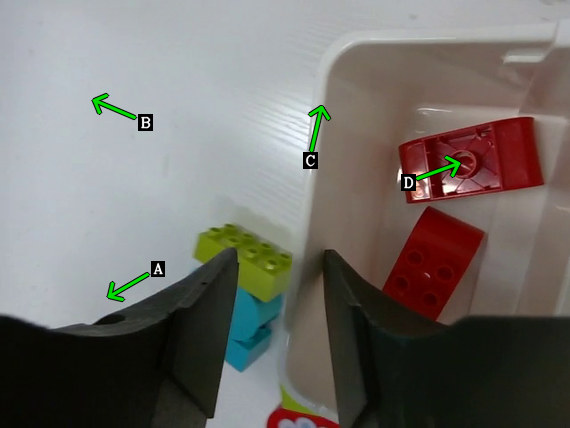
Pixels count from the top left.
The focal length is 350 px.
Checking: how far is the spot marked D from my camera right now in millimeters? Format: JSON {"answer_mm": 168}
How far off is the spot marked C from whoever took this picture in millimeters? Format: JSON {"answer_mm": 133}
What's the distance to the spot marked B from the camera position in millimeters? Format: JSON {"answer_mm": 318}
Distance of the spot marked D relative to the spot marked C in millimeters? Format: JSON {"answer_mm": 79}
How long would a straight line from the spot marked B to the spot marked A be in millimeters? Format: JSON {"answer_mm": 188}
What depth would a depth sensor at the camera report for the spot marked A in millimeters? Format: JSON {"answer_mm": 344}
